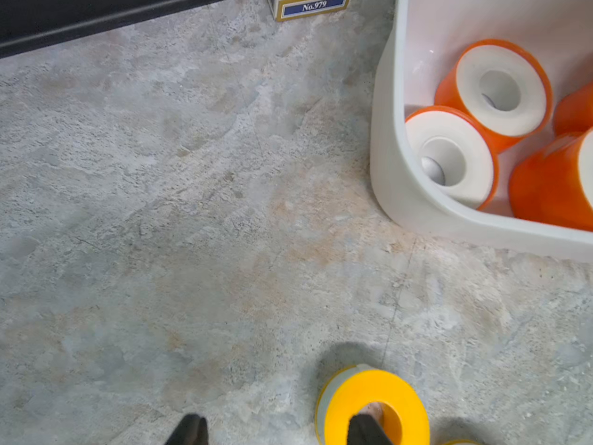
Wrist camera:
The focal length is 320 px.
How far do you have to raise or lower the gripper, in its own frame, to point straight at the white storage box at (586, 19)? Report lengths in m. up: 0.121 metres
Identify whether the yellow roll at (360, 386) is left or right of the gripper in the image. right
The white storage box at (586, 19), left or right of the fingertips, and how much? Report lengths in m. right: 0.210 metres
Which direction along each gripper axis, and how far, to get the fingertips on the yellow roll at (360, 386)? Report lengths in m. right: 0.047 metres, down: 0.059 metres, forward: 0.064 metres
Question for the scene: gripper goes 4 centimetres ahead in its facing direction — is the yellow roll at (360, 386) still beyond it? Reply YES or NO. YES
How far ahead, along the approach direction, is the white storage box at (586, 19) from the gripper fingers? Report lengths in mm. approximately 195 millimetres
